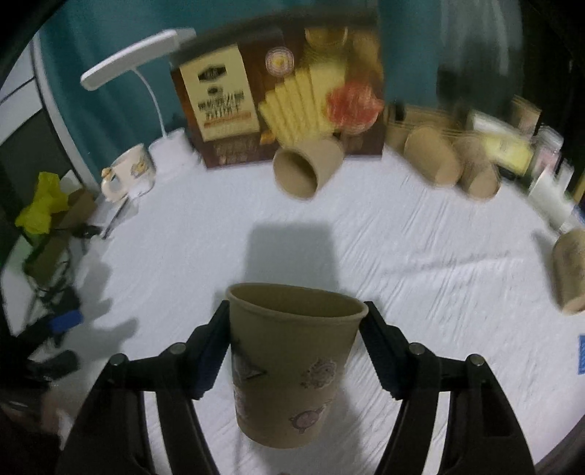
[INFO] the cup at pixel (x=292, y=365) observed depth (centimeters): 7.9
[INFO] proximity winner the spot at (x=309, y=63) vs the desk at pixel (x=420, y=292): desk at pixel (x=420, y=292)
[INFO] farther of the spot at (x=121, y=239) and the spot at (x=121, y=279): spot at (x=121, y=239)
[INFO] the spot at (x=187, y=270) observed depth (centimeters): 24.5
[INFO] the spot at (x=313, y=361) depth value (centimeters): 7.9
